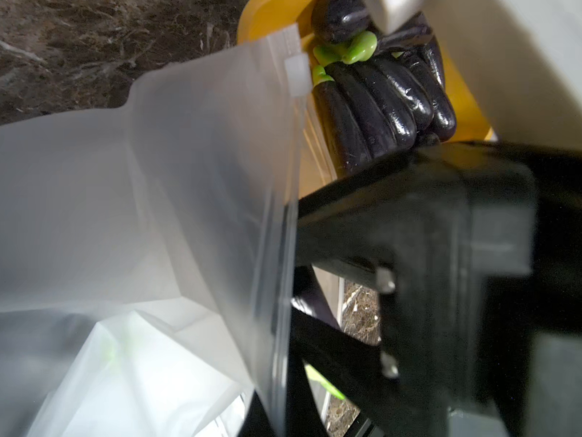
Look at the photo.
pixel (422, 62) depth value: 34.6 cm
depth difference (pixel (374, 41) farther than pixel (148, 355)): 7.9 cm
pixel (393, 102) z distance from camera: 29.1 cm
